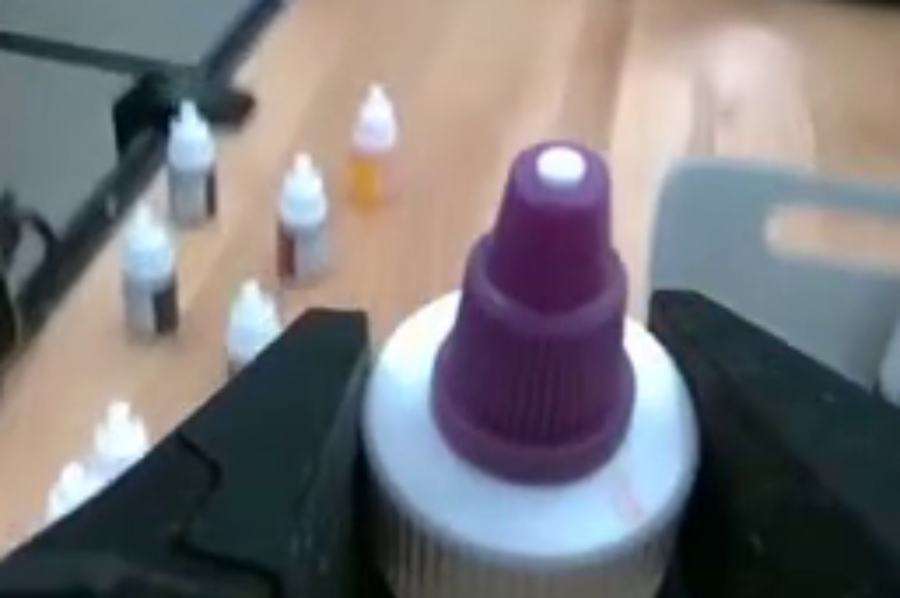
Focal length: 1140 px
Query: How wide is the purple-tipped bottle located at (x=530, y=365) where the fingers would close on it (millimeters)? No need to be exact.
Result: 12 millimeters
Query: Sanity check: how long is the purple-tipped bottle located at (x=530, y=365) really?
(A) 13 millimeters (B) 24 millimeters (C) 85 millimeters (D) 45 millimeters
Result: B
Query: Quick one: depth of the purple-tipped bottle located at (x=530, y=365)?
(A) 312 millimeters (B) 40 millimeters (C) 79 millimeters (D) 157 millimeters
Result: C
